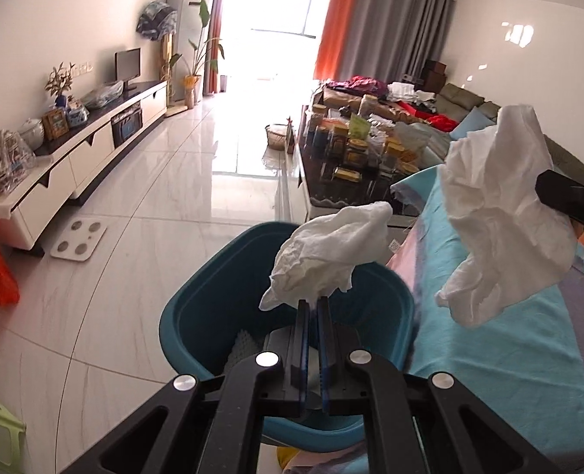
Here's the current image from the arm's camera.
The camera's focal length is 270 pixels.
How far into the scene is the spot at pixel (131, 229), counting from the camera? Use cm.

114.7

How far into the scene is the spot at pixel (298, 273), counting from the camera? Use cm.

11.8

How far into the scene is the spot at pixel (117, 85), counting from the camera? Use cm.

147.1

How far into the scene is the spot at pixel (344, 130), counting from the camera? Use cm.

110.6

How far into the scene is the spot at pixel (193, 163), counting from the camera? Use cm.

169.5

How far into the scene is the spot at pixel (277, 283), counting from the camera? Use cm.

12.1

